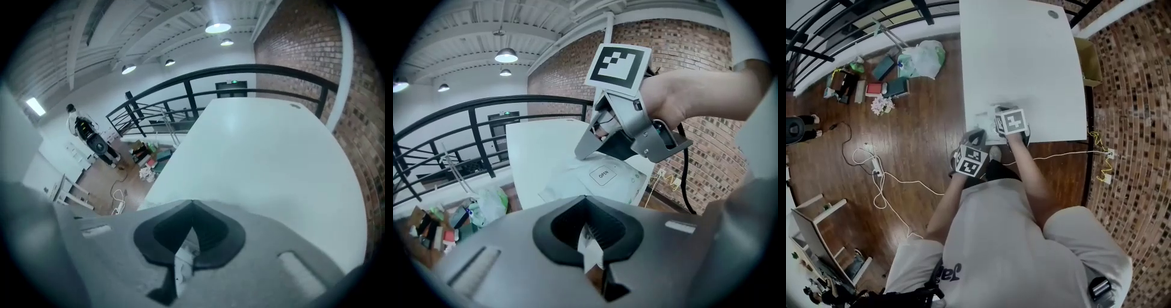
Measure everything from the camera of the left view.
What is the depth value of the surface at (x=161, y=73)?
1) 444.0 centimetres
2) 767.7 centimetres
1
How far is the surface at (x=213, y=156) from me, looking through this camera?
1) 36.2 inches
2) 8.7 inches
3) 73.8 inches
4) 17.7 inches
2
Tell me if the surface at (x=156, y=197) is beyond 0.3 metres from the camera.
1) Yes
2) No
2
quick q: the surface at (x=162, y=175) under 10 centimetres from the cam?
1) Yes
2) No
2
